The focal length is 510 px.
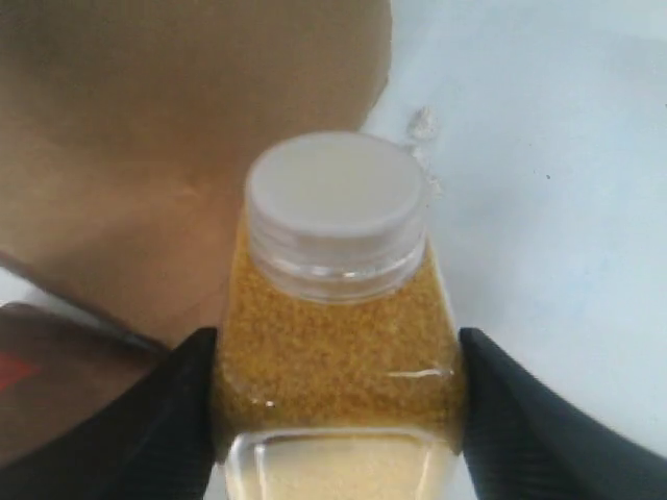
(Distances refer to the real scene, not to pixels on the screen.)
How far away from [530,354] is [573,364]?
0.020 metres

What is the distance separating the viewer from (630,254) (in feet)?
0.864

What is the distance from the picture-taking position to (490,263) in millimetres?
267

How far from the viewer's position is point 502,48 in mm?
316

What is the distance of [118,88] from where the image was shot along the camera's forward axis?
123 millimetres

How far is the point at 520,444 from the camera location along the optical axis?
8.2cm

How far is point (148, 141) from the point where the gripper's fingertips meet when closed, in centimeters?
7.8

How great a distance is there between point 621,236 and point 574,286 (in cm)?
3.8

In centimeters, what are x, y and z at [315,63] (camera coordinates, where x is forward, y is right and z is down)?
(19.9, -0.7, -6.4)

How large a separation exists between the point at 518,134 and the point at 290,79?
162mm

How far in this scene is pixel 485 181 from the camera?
284 mm

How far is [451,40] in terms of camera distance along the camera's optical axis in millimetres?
322

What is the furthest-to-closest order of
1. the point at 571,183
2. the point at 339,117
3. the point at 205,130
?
the point at 571,183 > the point at 339,117 > the point at 205,130

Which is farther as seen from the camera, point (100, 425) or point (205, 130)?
point (205, 130)

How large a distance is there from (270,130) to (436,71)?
0.545 feet

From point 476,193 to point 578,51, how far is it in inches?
4.52

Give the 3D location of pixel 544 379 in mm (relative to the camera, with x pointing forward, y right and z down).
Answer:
(244, 100, 72)

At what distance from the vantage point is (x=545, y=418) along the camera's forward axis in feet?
0.261

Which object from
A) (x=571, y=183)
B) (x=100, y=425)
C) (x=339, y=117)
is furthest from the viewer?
(x=571, y=183)

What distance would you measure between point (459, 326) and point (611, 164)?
0.126 metres

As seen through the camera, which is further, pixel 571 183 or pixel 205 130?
pixel 571 183

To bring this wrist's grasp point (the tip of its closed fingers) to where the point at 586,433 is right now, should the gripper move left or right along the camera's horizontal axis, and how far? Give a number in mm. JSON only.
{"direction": "right", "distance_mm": 35}

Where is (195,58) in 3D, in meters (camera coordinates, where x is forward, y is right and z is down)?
(0.137, -0.036, -0.045)

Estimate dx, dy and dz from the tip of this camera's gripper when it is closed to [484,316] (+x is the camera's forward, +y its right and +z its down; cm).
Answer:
(13.7, 7.4, 1.2)

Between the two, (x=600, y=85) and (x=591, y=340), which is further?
(x=600, y=85)

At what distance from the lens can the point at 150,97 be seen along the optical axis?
13.1cm

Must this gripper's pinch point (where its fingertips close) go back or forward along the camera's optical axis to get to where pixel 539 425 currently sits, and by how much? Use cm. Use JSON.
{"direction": "back", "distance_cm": 4.2}
